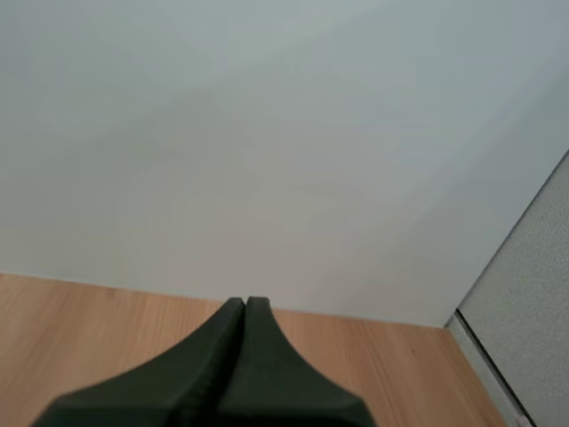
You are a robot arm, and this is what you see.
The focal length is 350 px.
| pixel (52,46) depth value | 12.5 inches. |
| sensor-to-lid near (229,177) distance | Not in frame. |
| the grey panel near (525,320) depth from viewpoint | 18.0 inches. |
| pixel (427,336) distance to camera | 22.1 inches. |
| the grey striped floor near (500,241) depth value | Not found. |
